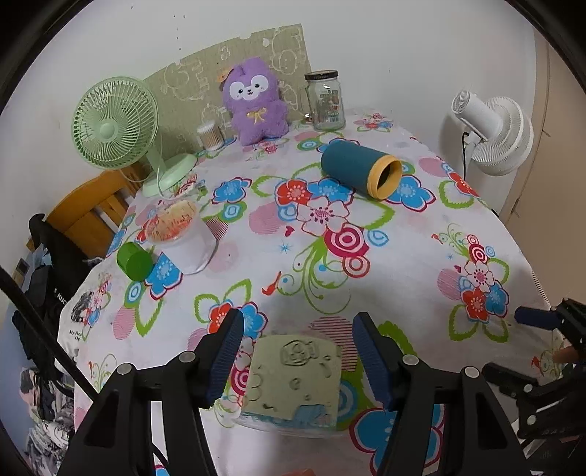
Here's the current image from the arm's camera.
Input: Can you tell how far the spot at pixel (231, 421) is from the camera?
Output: 15.9 centimeters
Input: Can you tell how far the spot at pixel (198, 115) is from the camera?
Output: 48.6 centimeters
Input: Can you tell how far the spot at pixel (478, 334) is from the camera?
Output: 15.3 centimeters
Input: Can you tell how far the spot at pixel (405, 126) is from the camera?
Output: 58.5 centimeters
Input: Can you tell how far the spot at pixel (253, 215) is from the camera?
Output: 31.8 centimeters
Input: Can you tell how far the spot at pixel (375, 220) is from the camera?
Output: 26.4 centimeters
